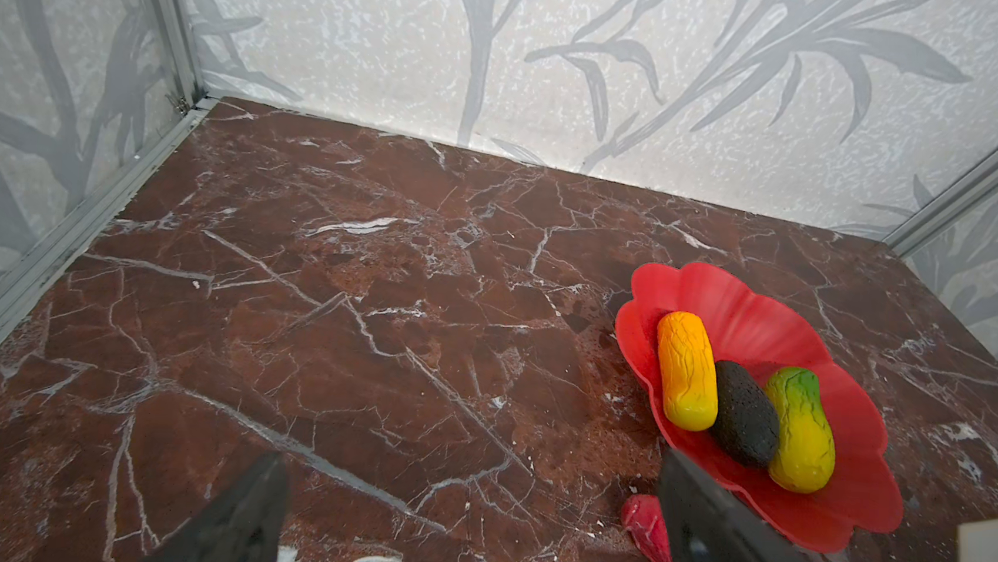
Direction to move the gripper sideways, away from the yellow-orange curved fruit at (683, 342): left.
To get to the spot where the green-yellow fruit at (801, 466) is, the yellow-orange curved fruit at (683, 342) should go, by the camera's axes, 6.2 centimeters right, 8.1 centimeters down and 6.3 centimeters back.
